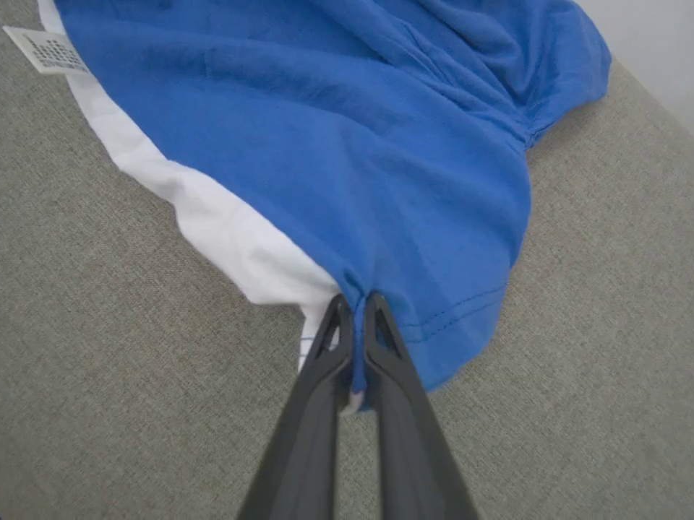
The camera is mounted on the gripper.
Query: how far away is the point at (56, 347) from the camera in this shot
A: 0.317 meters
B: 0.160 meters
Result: B: 0.160 meters
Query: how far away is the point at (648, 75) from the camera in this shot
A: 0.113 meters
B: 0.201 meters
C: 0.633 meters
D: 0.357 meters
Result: D: 0.357 meters
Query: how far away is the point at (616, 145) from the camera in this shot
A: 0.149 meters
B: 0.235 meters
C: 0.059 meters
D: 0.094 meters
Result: B: 0.235 meters
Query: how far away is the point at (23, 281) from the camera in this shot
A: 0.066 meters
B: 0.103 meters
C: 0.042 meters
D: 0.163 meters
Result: D: 0.163 meters
